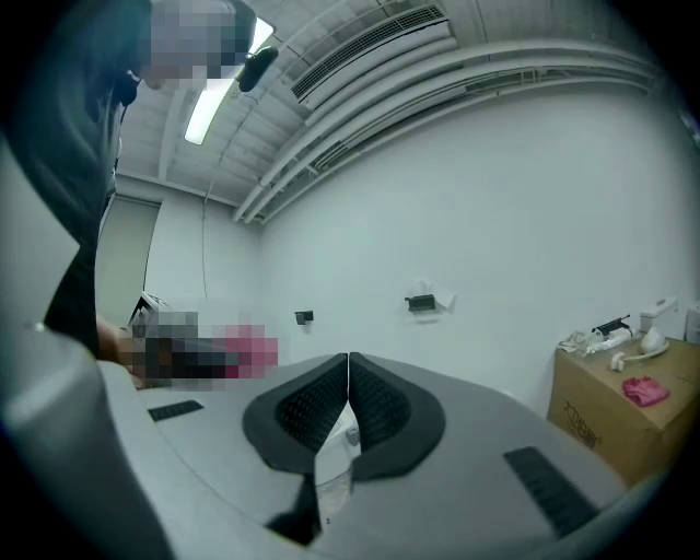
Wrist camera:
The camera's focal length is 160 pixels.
[request] Which one is farther, camera-wise: the surface at (271, 331) or the surface at (448, 153)?
[reply] surface at (271, 331)
[request] Which has more distance from the camera: the surface at (338, 252) or the surface at (396, 251)?
[reply] surface at (338, 252)
[request] How far into the scene is the surface at (351, 168), counting from the camera, in m?
[reply] 1.50
[request] Compared with the surface at (251, 293), is the surface at (200, 286) closer to the camera? (Y/N)
[reply] Y.
[request] What's the distance between the surface at (271, 331) and the surface at (396, 251), in m?
[reply] 1.91
